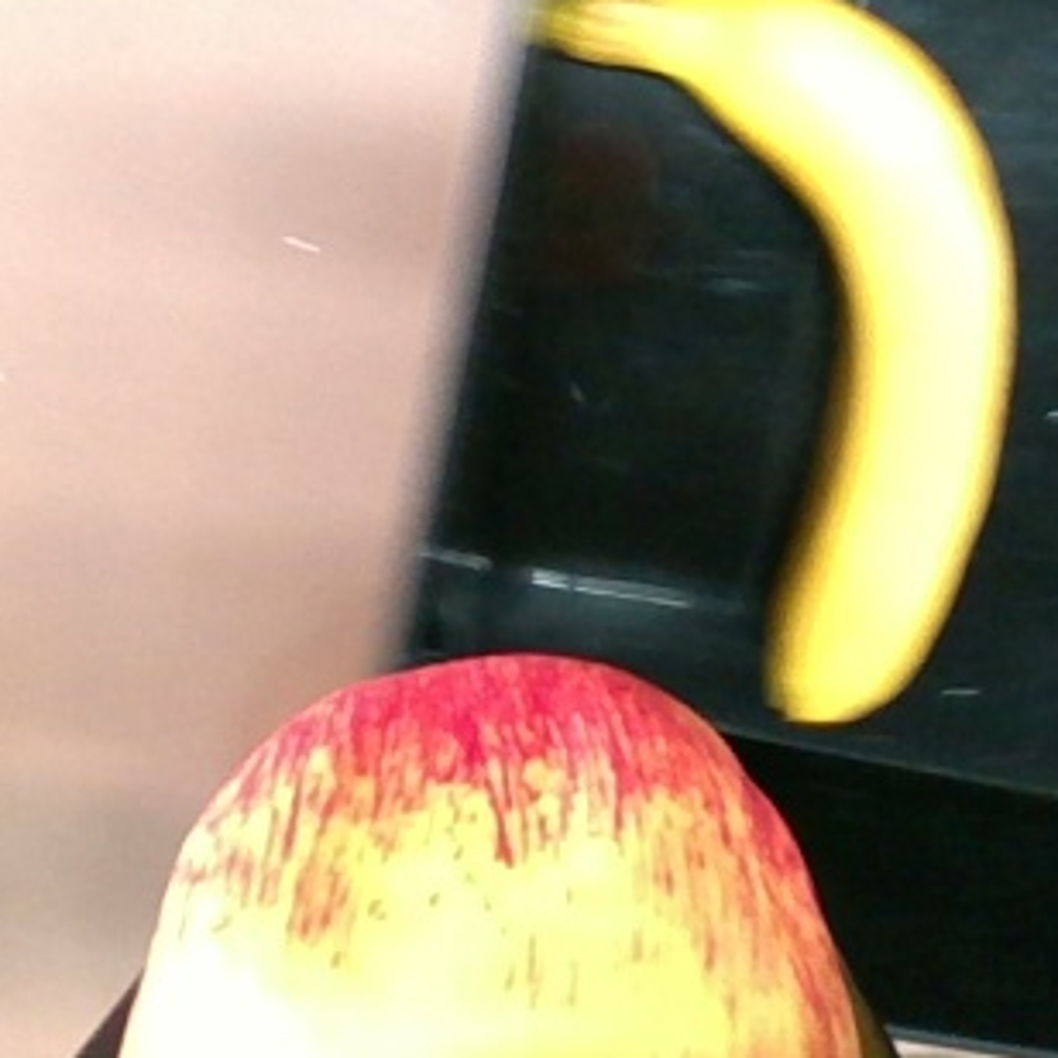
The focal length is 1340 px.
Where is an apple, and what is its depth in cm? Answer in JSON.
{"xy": [492, 1008], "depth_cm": 9.7}
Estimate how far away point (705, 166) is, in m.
0.326
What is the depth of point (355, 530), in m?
0.361
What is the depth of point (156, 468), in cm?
35.4
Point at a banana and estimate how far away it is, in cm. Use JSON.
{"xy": [829, 94], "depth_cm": 29.4}
